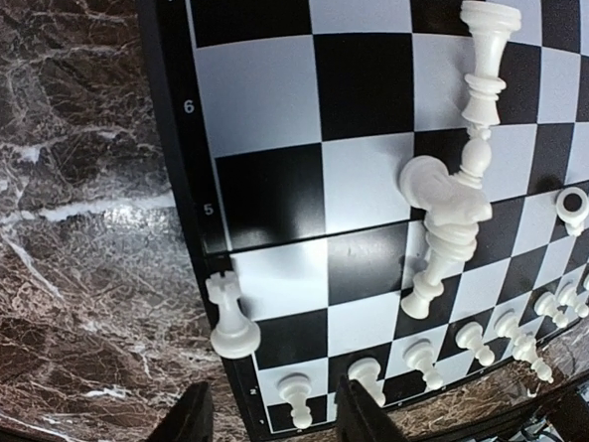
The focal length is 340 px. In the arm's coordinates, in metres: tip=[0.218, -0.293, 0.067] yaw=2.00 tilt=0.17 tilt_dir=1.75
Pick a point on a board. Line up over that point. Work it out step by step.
Board: pixel (298, 88)
Spot straight below the gripper: (262, 341)
Gap right in the picture ≈ 0.014 m
Gap up in the picture ≈ 0.081 m
Picture right, in the arm's axes = (cos(yaw), sin(yaw)) = (cos(2.00), sin(2.00)) = (-0.416, 0.909)
Picture up, in the arm's axes = (-sin(yaw), cos(yaw)) = (-0.909, -0.416)
Move = gap right × picture right + gap up × picture up = 0.014 × (-0.416, 0.909) + 0.081 × (-0.909, -0.416) = (-0.079, -0.021) m
New position = tip + move = (0.218, -0.293) + (-0.079, -0.021) = (0.139, -0.314) m
Distance to move = √((-0.079)² + (-0.021)²) = 0.082 m
Lined up to begin with (within 0.02 m)? 0.082 ≥ 0.02, so no
